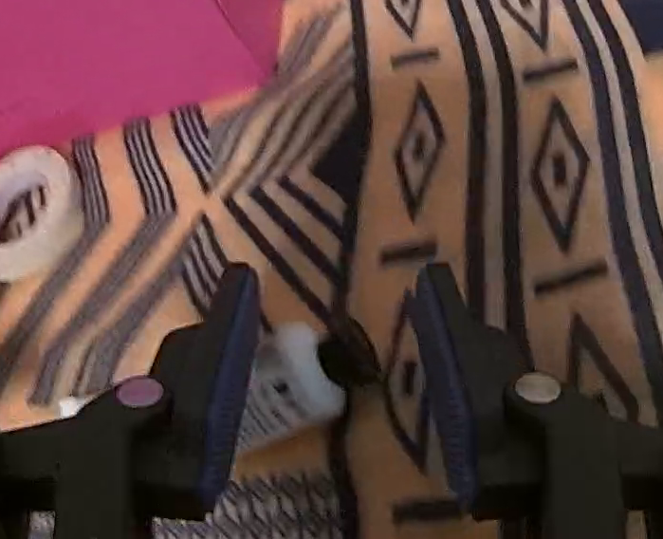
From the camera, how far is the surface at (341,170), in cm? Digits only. 16.9
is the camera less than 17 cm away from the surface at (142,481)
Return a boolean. True
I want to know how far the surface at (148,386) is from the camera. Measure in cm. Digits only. 8.3
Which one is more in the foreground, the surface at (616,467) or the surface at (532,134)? surface at (616,467)
